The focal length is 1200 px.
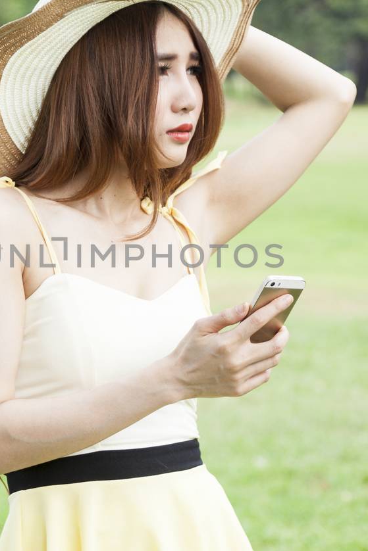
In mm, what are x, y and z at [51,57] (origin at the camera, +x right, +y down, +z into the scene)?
(-228, -376, 2061)

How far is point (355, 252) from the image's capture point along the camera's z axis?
12.4 m

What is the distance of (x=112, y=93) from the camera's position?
77.9 inches

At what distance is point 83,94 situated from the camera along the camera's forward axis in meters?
2.00

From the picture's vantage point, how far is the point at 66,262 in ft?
6.46

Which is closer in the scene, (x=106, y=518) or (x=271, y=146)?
(x=106, y=518)

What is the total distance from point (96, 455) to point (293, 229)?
12193 mm

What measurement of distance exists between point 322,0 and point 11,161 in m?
45.4

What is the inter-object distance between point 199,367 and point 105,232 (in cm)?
42

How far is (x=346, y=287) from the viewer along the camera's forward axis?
34.6 ft

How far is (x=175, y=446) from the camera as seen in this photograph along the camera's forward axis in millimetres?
2015

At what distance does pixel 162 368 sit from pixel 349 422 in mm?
4917

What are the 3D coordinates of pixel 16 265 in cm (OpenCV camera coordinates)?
(-26, -2, 189)

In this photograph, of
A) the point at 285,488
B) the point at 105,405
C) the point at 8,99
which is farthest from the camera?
the point at 285,488

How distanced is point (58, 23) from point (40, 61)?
0.09m

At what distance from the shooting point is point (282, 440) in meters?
6.23

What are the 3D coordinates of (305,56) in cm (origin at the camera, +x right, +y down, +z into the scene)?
(24, -43, 239)

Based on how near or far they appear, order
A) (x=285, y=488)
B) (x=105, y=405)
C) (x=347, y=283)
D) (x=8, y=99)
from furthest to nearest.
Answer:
(x=347, y=283), (x=285, y=488), (x=8, y=99), (x=105, y=405)

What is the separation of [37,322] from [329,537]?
129 inches

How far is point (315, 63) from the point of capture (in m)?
2.38

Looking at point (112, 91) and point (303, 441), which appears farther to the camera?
point (303, 441)

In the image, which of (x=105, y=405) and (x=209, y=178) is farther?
(x=209, y=178)

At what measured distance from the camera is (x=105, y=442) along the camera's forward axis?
1.94 meters
